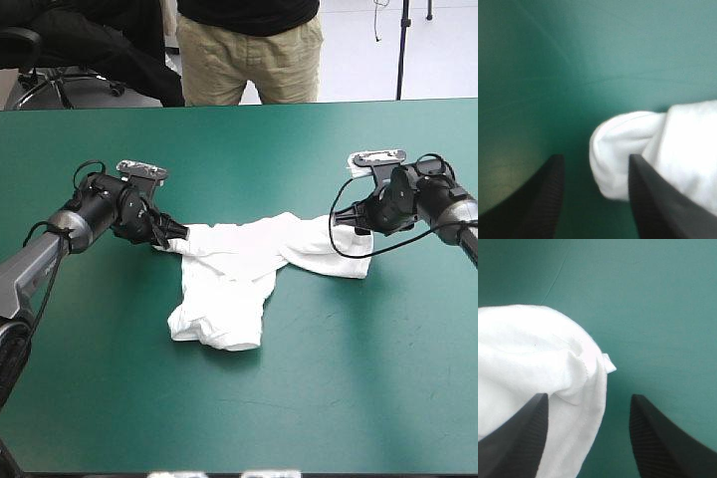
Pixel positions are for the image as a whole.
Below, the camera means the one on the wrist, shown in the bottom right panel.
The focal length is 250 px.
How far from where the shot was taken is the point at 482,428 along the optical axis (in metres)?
0.145

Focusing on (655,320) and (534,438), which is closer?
(534,438)

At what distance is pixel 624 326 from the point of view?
0.175 m

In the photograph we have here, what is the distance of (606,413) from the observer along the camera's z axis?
17.7 cm

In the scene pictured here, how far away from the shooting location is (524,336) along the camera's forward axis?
0.491 feet

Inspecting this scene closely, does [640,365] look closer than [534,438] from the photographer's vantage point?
No

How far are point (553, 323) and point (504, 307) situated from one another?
0.114ft

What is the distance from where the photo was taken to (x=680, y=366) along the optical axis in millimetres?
177

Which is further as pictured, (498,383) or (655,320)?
(655,320)

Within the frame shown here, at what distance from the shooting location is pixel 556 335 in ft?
0.493

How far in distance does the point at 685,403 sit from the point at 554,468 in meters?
0.099

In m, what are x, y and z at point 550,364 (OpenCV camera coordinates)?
(-0.027, 0.003, 0.141)

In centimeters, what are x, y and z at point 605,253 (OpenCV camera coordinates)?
(0.6, -7.6, 17.5)

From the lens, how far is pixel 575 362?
14.5 centimetres

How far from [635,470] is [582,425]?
51 millimetres

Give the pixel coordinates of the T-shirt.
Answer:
(502, 364)

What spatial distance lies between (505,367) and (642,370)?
0.092 meters

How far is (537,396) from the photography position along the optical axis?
0.373ft
